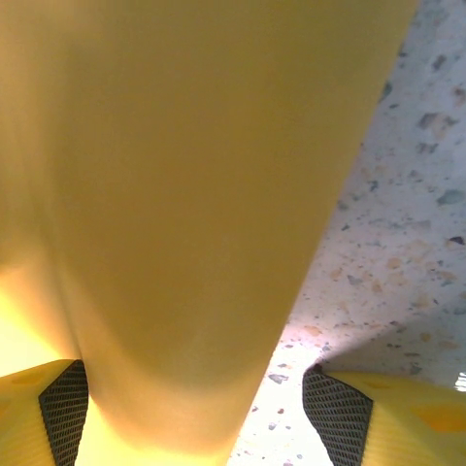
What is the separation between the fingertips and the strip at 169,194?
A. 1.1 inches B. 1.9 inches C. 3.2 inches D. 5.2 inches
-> B
